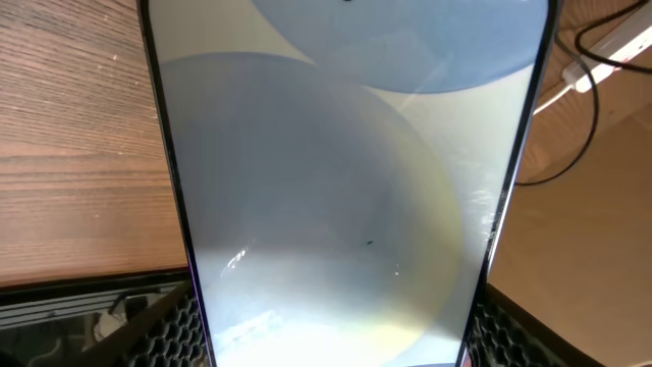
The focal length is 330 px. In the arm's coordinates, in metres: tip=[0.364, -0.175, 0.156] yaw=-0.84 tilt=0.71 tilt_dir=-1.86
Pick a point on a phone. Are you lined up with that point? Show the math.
Phone: pixel (344, 105)
Going straight down, the gripper lands at: (323, 301)
Offset right in the image ≈ 0.015 m
Offset up in the image ≈ 0.050 m
Image right, in the arm's axes = (cos(yaw), sin(yaw)) = (cos(-0.84), sin(-0.84)) = (0.667, -0.745)
Image up, in the arm's axes = (-sin(yaw), cos(yaw)) = (0.745, 0.667)
Move = offset right × image right + offset up × image up = 0.015 × (0.667, -0.745) + 0.050 × (0.745, 0.667) = (0.047, 0.022) m
Target = tip + move = (0.364, -0.175) + (0.047, 0.022) = (0.411, -0.153) m
Distance to move = √(0.047² + 0.022²) = 0.052 m
Lined up (within 0.02 m)? 0.052 ≥ 0.02, so no
